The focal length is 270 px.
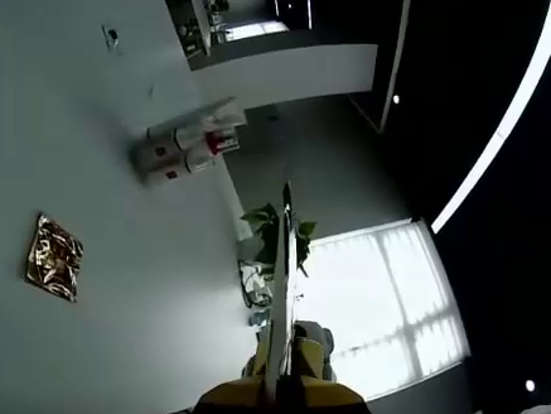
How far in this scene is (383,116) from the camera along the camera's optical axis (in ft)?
10.508

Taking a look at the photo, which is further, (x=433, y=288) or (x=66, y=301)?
(x=433, y=288)

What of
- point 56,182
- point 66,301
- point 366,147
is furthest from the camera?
point 366,147

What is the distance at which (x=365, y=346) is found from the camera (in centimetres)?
222.1

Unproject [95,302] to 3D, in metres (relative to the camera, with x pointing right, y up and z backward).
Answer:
(-0.182, -0.086, -0.210)

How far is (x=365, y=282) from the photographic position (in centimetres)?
256.5

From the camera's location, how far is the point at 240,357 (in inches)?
27.45

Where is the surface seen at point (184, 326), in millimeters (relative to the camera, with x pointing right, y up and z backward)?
(-159, -200, -407)

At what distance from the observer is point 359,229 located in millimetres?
2837

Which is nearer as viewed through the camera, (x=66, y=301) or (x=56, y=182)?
(x=66, y=301)

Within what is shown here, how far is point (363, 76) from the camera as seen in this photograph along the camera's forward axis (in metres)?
2.841

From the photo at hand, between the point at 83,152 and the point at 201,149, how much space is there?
194mm

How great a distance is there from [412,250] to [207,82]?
288.9 centimetres

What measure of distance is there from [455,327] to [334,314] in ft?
4.677

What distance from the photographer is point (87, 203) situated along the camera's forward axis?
0.792 feet

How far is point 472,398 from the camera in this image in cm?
173.6

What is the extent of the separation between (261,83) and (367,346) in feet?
9.649

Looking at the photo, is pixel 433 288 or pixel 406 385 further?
pixel 433 288

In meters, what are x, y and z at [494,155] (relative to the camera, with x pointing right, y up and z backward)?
(1.549, 0.456, -1.412)

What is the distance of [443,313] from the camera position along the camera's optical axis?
2.296 m

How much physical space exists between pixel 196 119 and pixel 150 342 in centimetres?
32.2

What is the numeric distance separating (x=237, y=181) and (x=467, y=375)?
352.7 centimetres

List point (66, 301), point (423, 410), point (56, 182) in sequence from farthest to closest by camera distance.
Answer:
point (423, 410) → point (56, 182) → point (66, 301)
